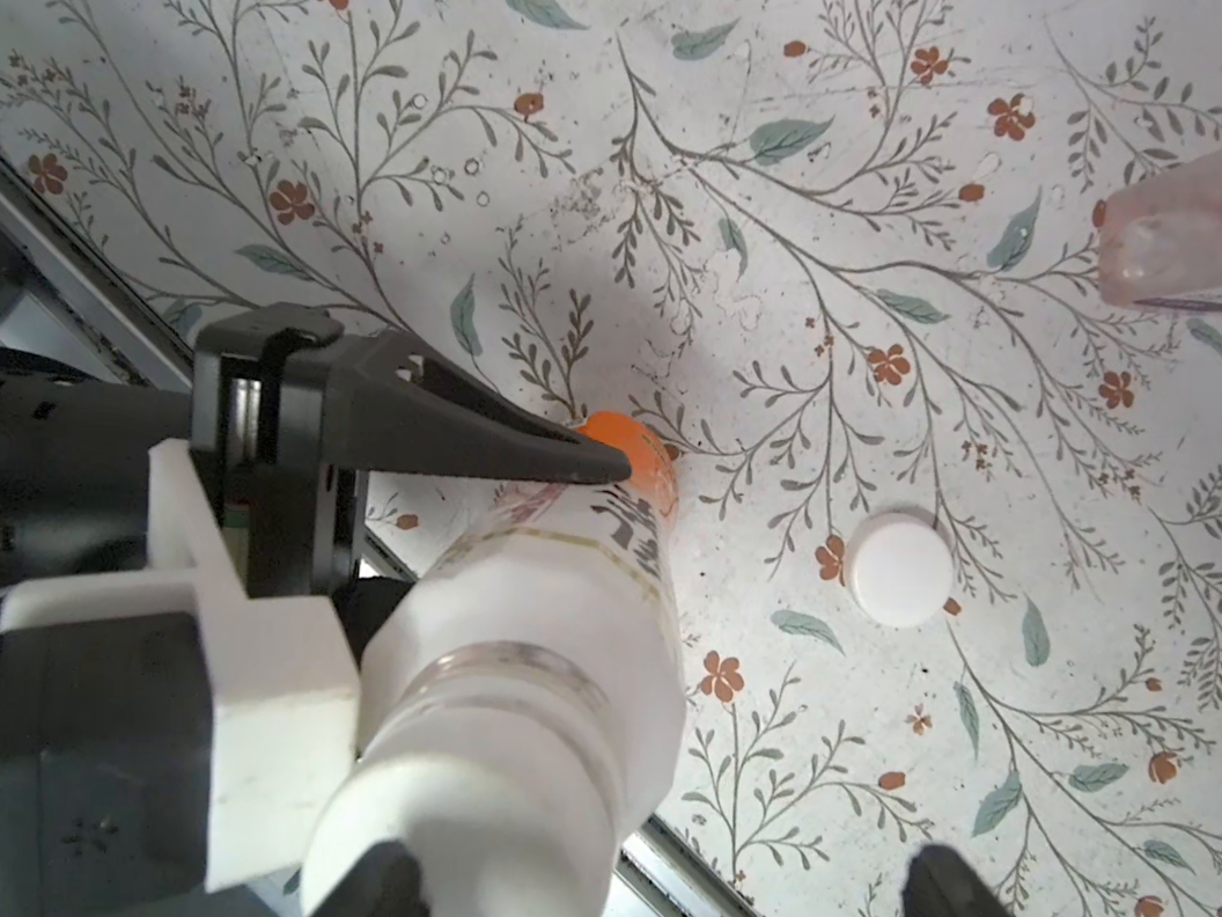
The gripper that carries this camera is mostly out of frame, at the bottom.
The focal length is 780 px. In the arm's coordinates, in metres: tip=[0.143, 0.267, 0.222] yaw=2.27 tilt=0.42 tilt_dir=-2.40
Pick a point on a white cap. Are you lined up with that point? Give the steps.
White cap: at (900, 556)
Going straight down, the gripper lands at: (673, 740)
Gap right in the image ≈ 0.084 m
Gap up in the image ≈ 0.005 m
Image right, in the arm's axes = (cos(yaw), sin(yaw)) = (cos(2.27), sin(2.27)) = (-0.644, 0.765)
Image up, in the arm's axes = (-sin(yaw), cos(yaw)) = (-0.765, -0.644)
Move = gap right × image right + gap up × image up = 0.084 × (-0.644, 0.765) + 0.005 × (-0.765, -0.644) = (-0.058, 0.061) m
New position = tip + move = (0.143, 0.267) + (-0.058, 0.061) = (0.085, 0.328) m
Length of the move = √((-0.058)² + 0.061²) = 0.084 m
Lined up (within 0.02 m)? 0.084 ≥ 0.02, so no
